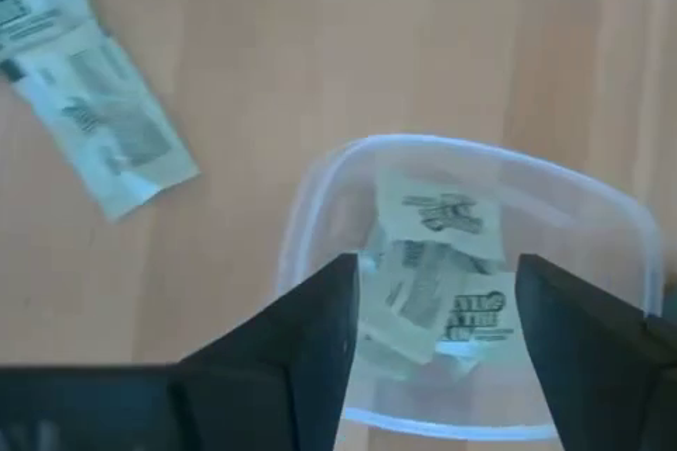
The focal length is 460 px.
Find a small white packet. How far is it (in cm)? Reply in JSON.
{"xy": [73, 76], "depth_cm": 15.4}
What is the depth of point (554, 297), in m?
0.086
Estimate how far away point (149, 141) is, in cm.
16.2
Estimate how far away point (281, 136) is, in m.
0.179
